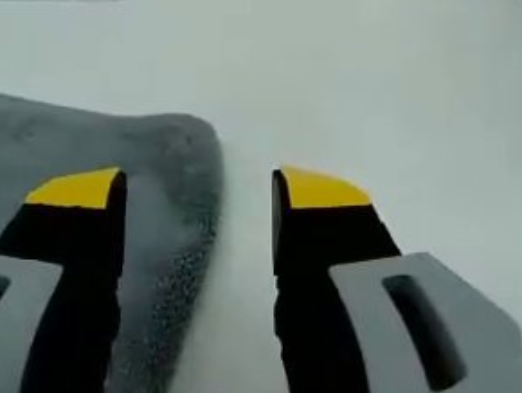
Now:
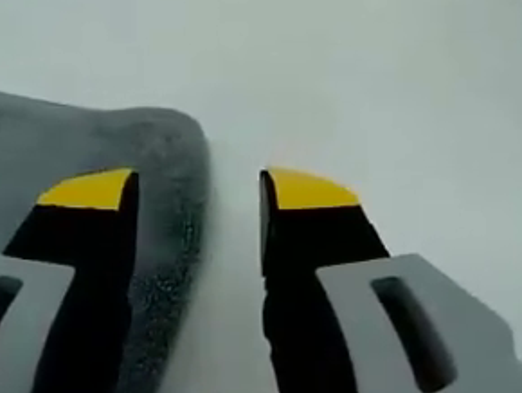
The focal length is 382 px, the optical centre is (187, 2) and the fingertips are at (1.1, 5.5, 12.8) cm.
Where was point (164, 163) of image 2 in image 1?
[185, 162]
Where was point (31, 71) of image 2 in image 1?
[57, 81]
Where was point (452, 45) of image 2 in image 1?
[442, 58]
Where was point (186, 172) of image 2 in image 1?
[202, 171]
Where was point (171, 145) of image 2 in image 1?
[192, 145]
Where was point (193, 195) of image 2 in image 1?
[208, 194]
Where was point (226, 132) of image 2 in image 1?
[236, 137]
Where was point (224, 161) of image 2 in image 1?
[235, 161]
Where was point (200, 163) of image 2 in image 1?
[214, 163]
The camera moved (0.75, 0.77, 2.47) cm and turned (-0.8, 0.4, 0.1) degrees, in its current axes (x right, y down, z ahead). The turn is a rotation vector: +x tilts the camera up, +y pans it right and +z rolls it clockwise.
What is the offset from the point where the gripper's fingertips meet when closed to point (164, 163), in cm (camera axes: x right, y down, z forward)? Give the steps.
In image 1: (185, 162)
Lens distortion: significant, but it mostly cancels in the depth
Corrected for the turn = (185, 162) rotated by (0.8, -0.4, -0.1) degrees = (183, 156)
Shift in x = 183 - 164 = 19 px
Pixels from centre = 183 - 187 = -4 px
Depth = (focal length * move right - pixels from centre * move ahead) / shift = (382 * 0.75 - (-4) * 2.47) / 19 = (286.5 - (-9.88)) / 19 = 296.38 / 19 = 15.6 cm
Right of the camera ~ -1.0 cm
Down from the camera ~ 7.0 cm
Offset = (right, down, depth) - fingertips = (-1.0, 7.0, 15.6) - (1.1, 5.5, 12.8) = (-2.1, 1.5, 2.8) cm
Would closing now pinch that exact spot? no
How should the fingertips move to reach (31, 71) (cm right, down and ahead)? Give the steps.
In image 1: (57, 81)
Lens distortion: too large to triangulate
Estimated depth ~ 23.1 cm
Right of the camera ~ -10.1 cm
Down from the camera ~ 4.5 cm
Offset = (right, down, depth) - fingertips = (-10.1, 4.5, 23.1) - (1.1, 5.5, 12.8) = (-11.2, -1.0, 10.3) cm
Would closing now pinch that exact spot? no
